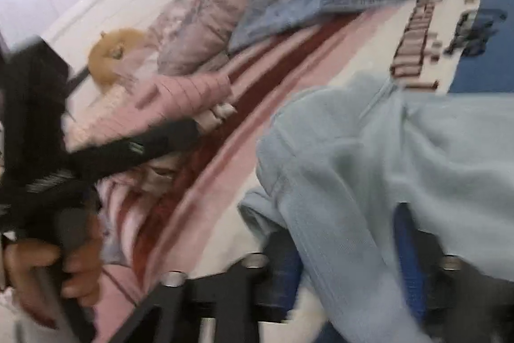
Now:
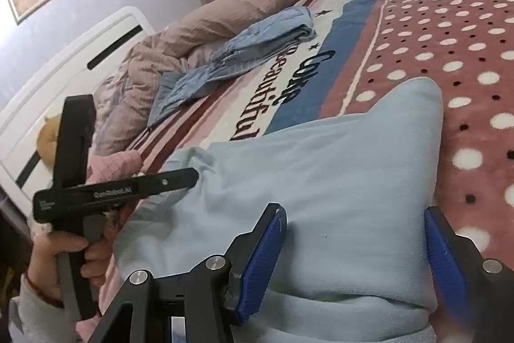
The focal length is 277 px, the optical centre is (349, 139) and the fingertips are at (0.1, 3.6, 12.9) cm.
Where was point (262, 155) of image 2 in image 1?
[507, 128]
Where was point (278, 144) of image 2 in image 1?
out of view
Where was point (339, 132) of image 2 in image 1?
out of view
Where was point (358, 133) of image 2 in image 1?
out of view
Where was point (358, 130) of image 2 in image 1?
out of view
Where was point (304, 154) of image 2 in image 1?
out of view
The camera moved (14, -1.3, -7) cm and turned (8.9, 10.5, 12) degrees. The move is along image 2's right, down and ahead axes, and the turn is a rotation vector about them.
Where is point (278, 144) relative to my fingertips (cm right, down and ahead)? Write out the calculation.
In image 1: out of view, so can't triangulate
Estimated depth ≈ 24.0 cm
Right of the camera ≈ -6.3 cm
Down from the camera ≈ 0.5 cm
From the fingertips = (right, down, depth) − fingertips = (-6.3, 0.5, 24.0) − (0.1, 3.6, 12.9) = (-6.4, -3.1, 11.1) cm
Between the fingers? no
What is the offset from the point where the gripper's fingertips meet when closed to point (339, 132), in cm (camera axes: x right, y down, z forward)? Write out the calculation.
In image 1: out of view, so can't triangulate
Estimated depth ≈ 21.5 cm
Right of the camera = (x − centre x) × depth ÷ focal length = (339 − 349) × 21.5 ÷ 277 = -0.8 cm
Down from the camera = (y − centre y) × depth ÷ focal length = (132 − 139) × 21.5 ÷ 277 = -0.5 cm
From the fingertips = (right, down, depth) − fingertips = (-0.8, -0.5, 21.5) − (0.1, 3.6, 12.9) = (-0.9, -4.1, 8.6) cm
Between the fingers? no
